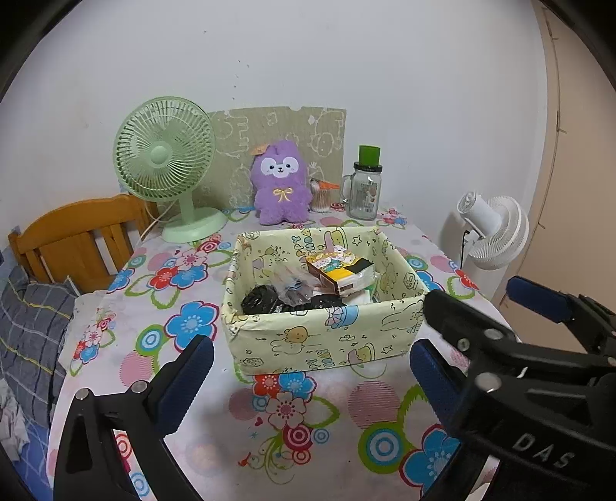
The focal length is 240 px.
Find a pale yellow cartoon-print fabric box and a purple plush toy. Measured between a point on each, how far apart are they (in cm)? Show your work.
Pale yellow cartoon-print fabric box: at (327, 339), depth ≈ 20.4 cm
Purple plush toy: at (281, 185), depth ≈ 51.5 cm
Gap across the image ≈ 26.6 cm
Depth gap = 51.5 - 20.4 = 31.1 cm
Total distance = √(gap across the image² + depth gap²) = √(26.6² + 31.1²) = 40.9 cm
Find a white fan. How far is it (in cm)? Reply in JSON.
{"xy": [493, 231], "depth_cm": 61.3}
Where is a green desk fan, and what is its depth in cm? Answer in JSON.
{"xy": [166, 154], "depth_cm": 32.8}
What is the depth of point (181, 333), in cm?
27.8
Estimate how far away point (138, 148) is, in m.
0.30
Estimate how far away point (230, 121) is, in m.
0.50
